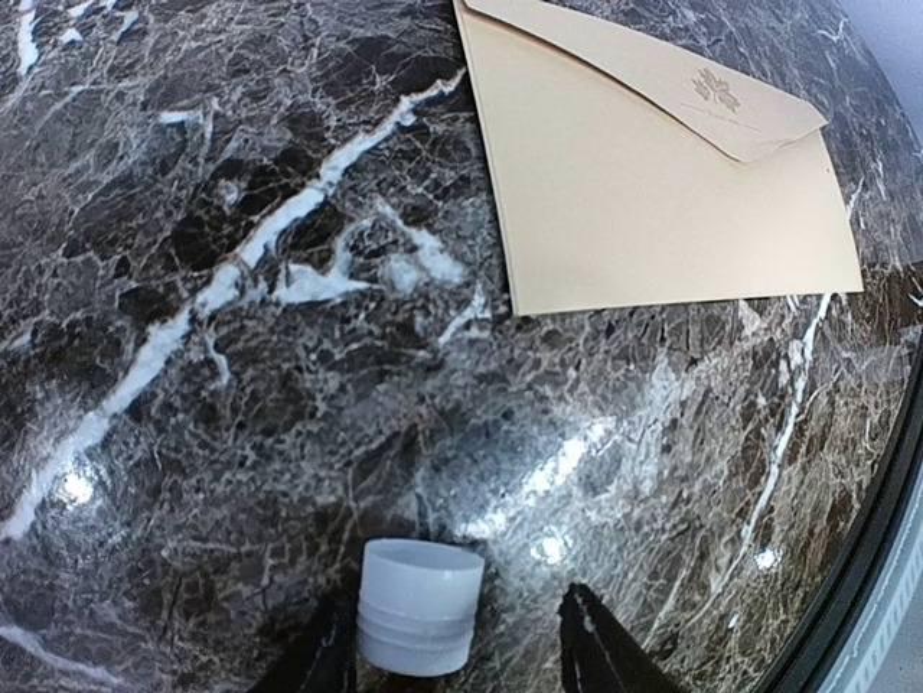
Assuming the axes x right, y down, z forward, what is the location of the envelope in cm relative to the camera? 6.7, -5.5, 14.3
